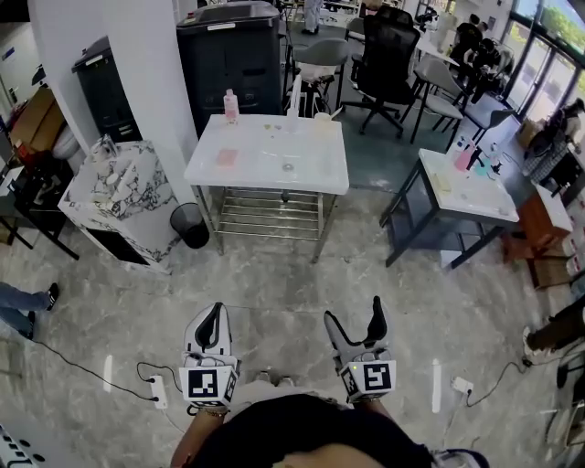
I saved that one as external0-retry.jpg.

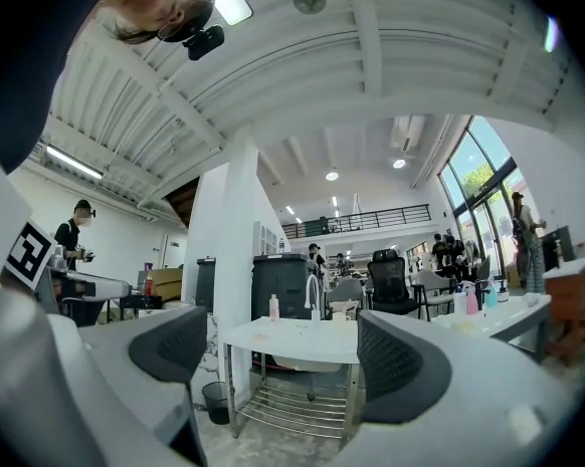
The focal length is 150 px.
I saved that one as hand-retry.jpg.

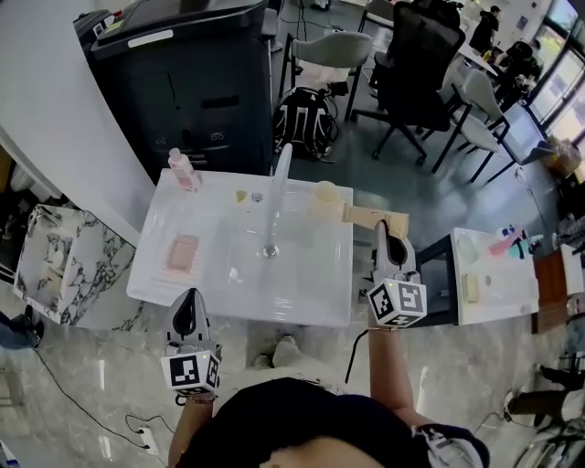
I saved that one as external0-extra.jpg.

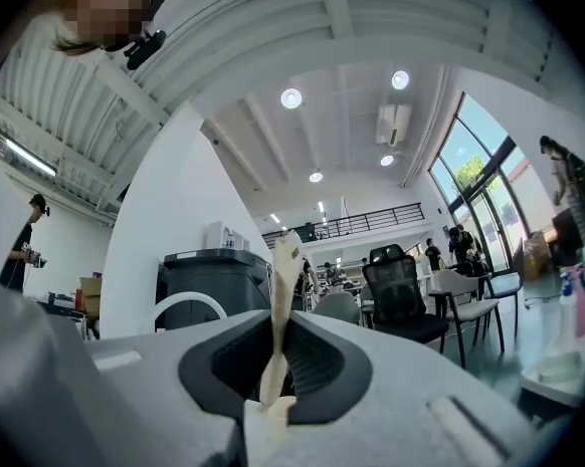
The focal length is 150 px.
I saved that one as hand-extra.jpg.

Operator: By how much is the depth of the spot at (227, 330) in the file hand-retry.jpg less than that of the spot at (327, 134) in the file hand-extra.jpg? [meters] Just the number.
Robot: 3.76
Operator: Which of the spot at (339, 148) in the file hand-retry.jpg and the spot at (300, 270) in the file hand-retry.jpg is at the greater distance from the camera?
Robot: spot at (339, 148) in the file hand-retry.jpg
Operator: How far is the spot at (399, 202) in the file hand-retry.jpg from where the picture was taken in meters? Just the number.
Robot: 5.86
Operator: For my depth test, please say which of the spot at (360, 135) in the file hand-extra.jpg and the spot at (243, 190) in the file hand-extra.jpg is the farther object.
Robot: spot at (243, 190) in the file hand-extra.jpg
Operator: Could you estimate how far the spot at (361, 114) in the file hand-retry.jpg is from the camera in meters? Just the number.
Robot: 1.29
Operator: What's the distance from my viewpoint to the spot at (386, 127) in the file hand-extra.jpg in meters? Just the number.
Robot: 3.65
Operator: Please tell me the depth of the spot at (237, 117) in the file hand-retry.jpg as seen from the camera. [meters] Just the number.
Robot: 1.50
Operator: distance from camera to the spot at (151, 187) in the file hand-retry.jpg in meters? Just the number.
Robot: 2.31
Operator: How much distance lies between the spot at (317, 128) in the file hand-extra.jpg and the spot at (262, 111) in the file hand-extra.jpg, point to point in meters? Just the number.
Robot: 1.90
